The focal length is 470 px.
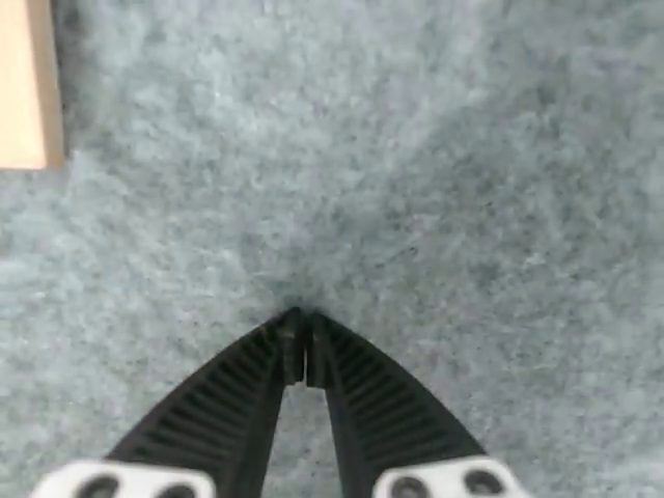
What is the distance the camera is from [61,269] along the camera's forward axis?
11.4 cm

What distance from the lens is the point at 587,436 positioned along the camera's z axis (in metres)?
0.130

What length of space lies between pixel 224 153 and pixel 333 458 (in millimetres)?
84

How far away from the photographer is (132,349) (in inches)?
4.71

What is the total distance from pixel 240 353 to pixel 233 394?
12 millimetres

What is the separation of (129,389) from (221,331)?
0.029 meters

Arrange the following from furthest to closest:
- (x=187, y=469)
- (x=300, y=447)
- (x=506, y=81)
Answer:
(x=300, y=447), (x=506, y=81), (x=187, y=469)

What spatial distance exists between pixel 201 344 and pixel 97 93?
0.063 meters

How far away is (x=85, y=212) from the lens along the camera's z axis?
0.110 meters

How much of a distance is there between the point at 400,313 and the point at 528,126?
53 millimetres

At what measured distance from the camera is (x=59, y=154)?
0.334 feet

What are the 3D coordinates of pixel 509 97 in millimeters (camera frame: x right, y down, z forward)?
(40, -33, 104)

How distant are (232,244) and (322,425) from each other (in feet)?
0.179

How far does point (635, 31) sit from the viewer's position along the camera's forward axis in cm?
10.1

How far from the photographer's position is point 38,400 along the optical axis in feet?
0.405

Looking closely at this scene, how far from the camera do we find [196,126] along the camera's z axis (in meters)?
0.106

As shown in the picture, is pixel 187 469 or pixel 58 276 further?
pixel 58 276

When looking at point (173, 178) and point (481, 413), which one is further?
point (481, 413)

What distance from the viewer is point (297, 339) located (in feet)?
0.357

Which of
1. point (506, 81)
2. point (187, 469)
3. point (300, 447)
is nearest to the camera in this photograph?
point (187, 469)

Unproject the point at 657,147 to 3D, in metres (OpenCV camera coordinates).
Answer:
(0.075, -0.022, 0.107)

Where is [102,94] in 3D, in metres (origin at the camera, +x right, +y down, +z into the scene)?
(-0.049, -0.033, 0.104)

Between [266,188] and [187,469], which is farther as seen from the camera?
[266,188]
